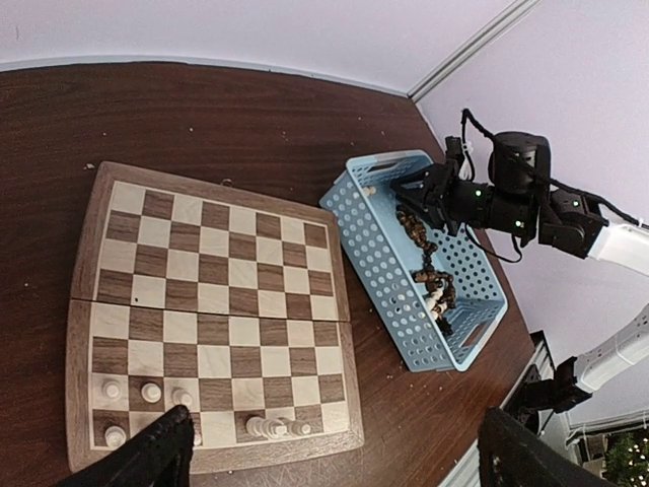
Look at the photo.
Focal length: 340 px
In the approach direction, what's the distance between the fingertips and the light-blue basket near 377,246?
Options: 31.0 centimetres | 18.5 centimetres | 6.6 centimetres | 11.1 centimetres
31.0 centimetres
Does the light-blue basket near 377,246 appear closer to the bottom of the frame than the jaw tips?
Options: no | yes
no
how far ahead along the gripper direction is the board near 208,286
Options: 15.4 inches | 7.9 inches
7.9 inches
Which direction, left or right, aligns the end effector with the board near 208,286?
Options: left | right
left
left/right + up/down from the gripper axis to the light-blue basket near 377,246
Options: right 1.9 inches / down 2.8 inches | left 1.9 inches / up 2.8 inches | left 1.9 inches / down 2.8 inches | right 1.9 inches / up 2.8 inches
right 1.9 inches / down 2.8 inches
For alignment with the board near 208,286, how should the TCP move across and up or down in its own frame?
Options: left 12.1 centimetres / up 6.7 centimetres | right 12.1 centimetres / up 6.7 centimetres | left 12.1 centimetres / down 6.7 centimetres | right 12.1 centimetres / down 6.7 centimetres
left 12.1 centimetres / down 6.7 centimetres
